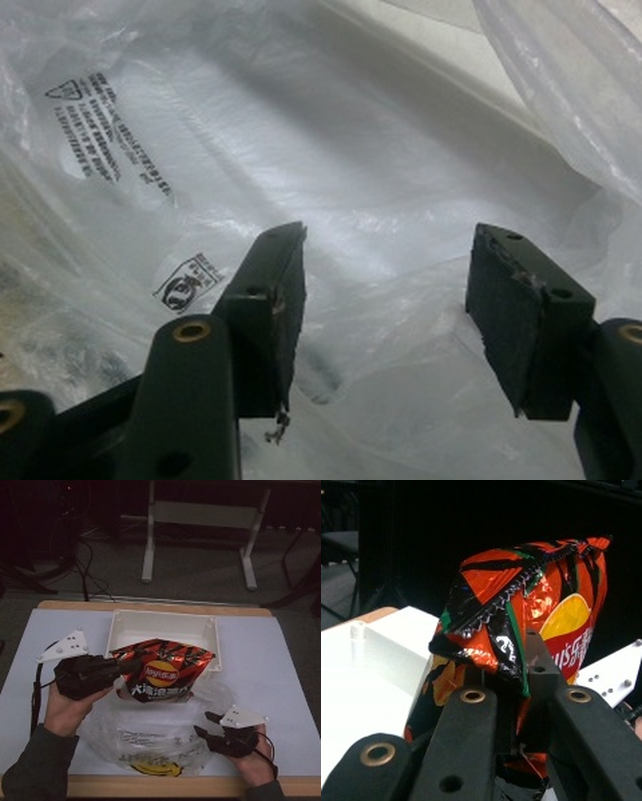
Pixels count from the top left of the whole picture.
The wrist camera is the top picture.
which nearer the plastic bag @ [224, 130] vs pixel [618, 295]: pixel [618, 295]
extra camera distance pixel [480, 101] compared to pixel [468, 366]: 10cm
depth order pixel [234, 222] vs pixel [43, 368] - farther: pixel [234, 222]
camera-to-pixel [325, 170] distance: 19cm
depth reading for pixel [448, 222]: 17cm
